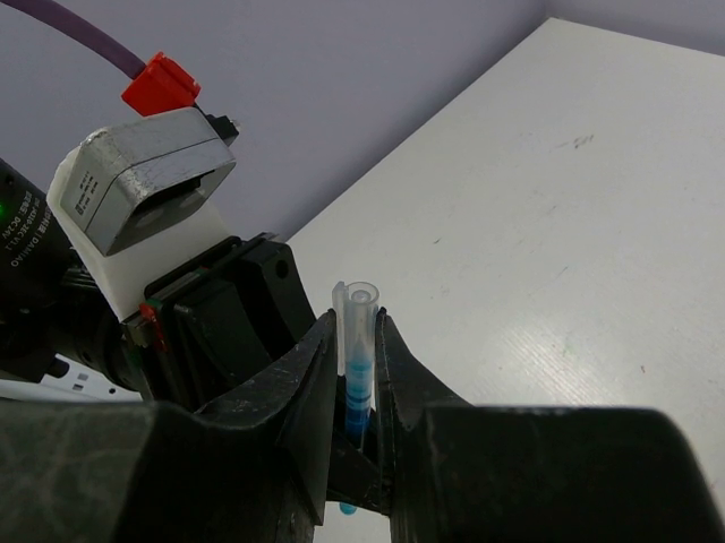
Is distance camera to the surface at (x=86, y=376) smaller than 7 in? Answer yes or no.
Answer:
no
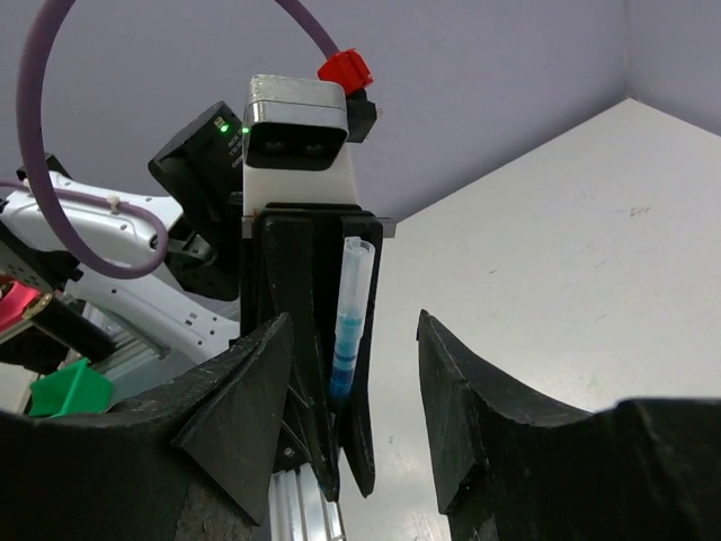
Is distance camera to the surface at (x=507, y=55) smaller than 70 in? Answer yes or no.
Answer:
yes
